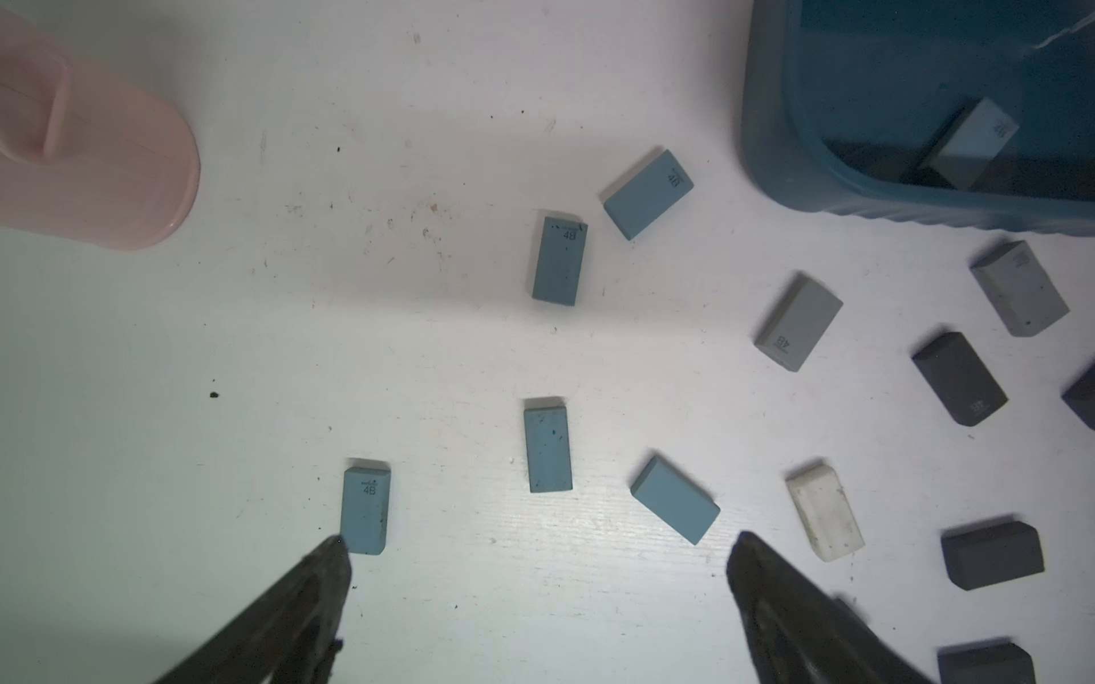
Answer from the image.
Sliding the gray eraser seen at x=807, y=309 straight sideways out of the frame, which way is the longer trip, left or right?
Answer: Left.
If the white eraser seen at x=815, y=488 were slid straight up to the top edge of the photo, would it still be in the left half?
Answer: No.
